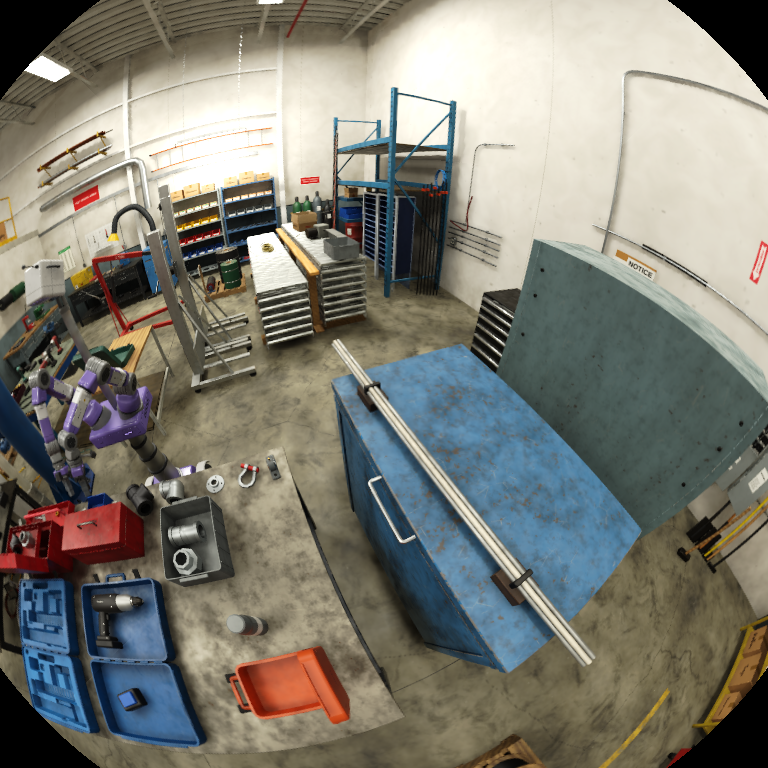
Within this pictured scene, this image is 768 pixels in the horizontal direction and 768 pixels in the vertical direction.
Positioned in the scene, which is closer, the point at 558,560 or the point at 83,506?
the point at 558,560

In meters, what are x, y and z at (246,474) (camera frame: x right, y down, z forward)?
(-0.589, 0.388, 1.096)

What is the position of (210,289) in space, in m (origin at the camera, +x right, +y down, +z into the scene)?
(-3.112, -1.695, 4.325)

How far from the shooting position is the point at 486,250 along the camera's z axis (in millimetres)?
3573

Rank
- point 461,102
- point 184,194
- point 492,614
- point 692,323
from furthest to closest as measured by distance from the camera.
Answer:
point 184,194 → point 461,102 → point 692,323 → point 492,614

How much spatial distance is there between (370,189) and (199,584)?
530.0cm

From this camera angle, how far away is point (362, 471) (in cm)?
109.0

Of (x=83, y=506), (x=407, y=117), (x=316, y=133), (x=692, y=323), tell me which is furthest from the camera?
(x=316, y=133)

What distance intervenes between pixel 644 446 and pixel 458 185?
425.9cm

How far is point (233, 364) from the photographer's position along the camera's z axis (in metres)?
3.052

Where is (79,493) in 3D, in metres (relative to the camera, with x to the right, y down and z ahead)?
(-2.965, 1.066, 1.509)

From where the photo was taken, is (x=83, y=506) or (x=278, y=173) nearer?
(x=83, y=506)

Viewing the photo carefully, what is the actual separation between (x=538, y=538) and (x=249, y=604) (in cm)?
93.4

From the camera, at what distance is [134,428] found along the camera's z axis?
1043 millimetres

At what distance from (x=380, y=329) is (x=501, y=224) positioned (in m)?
2.163

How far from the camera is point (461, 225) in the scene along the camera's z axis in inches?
150.49

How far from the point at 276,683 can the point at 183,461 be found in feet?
6.942

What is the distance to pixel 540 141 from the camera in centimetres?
206.9

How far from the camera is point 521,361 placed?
1.267 meters

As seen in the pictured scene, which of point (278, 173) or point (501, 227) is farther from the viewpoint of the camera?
point (278, 173)

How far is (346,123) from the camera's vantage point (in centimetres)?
482.1

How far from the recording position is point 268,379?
9.429ft

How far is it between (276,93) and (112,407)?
704.8cm
